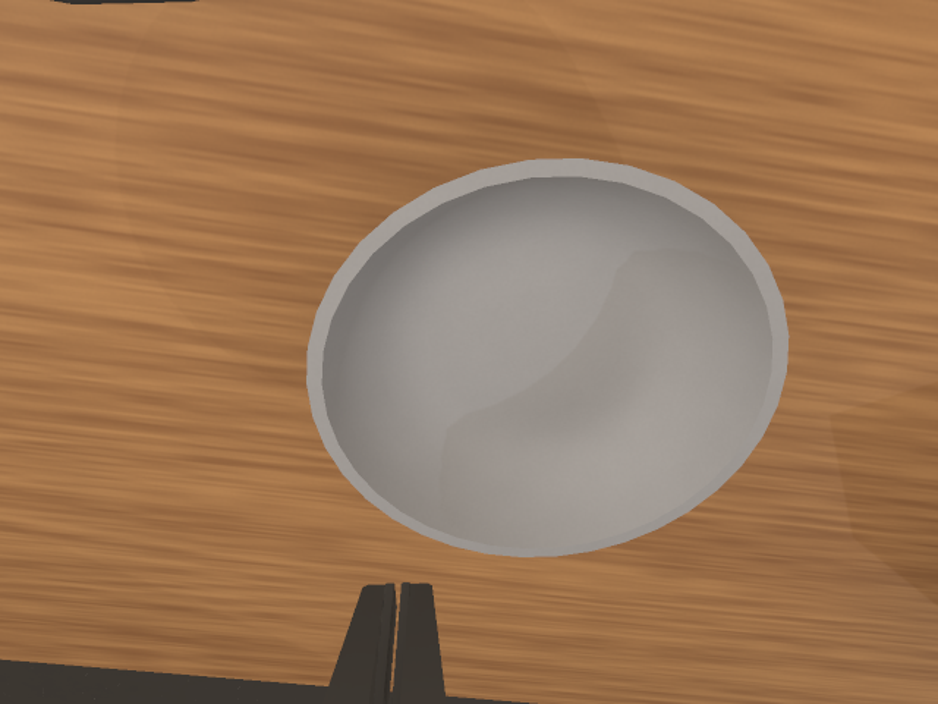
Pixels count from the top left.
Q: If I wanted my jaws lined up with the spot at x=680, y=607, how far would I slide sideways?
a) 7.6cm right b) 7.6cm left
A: a
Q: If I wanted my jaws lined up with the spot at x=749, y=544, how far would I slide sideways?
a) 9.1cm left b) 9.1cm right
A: b
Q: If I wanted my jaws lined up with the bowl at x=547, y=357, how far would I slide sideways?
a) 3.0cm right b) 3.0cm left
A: a
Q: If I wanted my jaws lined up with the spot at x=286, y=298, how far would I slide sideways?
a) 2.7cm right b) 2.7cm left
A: b
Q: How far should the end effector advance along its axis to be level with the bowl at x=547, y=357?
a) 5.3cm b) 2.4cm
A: a
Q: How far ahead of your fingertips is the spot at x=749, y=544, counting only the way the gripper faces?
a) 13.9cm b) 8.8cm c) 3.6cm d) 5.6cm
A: d
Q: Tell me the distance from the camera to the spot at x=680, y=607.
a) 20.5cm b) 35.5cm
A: a
